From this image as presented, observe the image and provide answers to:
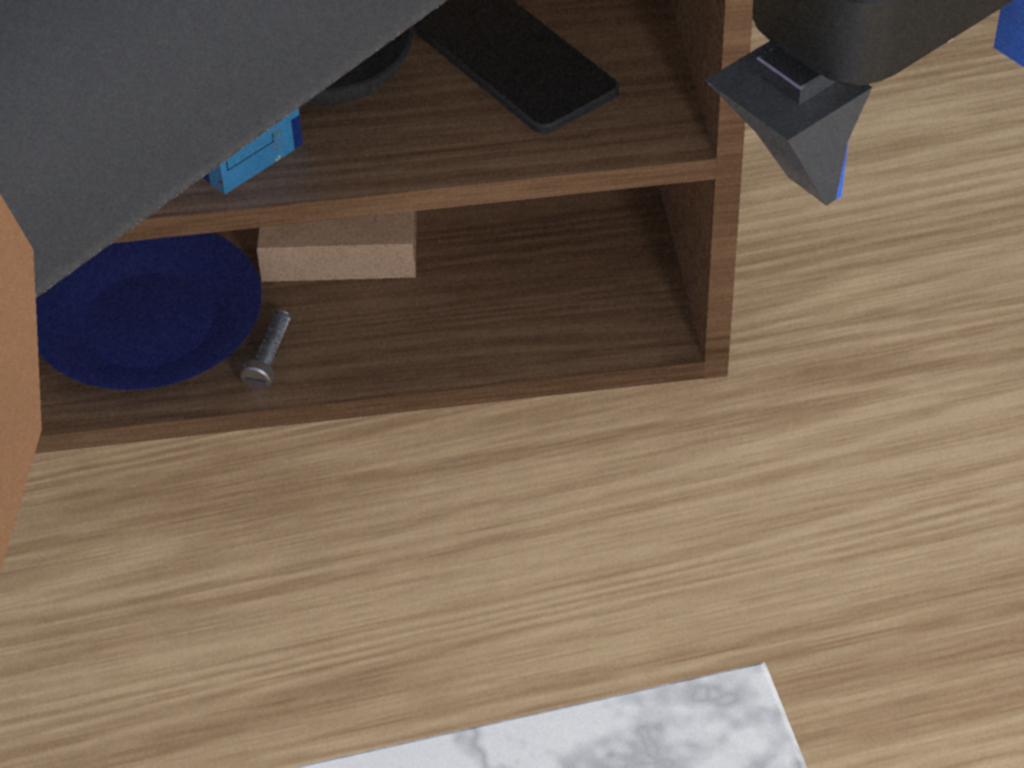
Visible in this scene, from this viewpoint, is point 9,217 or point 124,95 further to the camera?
point 124,95

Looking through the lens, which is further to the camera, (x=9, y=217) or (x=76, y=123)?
(x=76, y=123)

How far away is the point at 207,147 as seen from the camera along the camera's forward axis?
0.252 m

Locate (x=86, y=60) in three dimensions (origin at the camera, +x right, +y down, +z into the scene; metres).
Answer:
(-0.043, -0.033, 0.225)

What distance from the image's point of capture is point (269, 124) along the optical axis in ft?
0.904

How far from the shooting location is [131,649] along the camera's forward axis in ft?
4.732

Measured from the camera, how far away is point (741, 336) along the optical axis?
1619 millimetres

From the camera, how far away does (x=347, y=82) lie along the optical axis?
1491 mm

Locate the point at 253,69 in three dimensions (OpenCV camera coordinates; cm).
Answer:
(-2.9, -3.6, 25.1)

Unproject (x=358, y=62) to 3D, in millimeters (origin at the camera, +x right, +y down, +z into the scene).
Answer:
(-20, -42, 291)

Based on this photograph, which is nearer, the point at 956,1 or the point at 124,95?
the point at 124,95

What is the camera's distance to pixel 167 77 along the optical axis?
0.773 ft

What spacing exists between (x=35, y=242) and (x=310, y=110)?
1263 mm

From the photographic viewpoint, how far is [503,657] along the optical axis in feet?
4.694

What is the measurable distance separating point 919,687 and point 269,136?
54.5 centimetres

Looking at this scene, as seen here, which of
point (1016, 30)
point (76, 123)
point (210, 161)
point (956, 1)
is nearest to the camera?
point (76, 123)

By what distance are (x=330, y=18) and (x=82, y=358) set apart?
4.436ft

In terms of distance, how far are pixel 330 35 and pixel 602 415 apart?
4.299ft

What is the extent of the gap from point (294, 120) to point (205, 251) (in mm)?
239

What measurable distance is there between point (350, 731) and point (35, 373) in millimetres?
1206

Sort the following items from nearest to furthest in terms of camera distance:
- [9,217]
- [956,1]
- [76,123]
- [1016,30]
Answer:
[9,217], [76,123], [956,1], [1016,30]

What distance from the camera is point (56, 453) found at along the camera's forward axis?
1558mm

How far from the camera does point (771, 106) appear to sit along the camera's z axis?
1.838ft
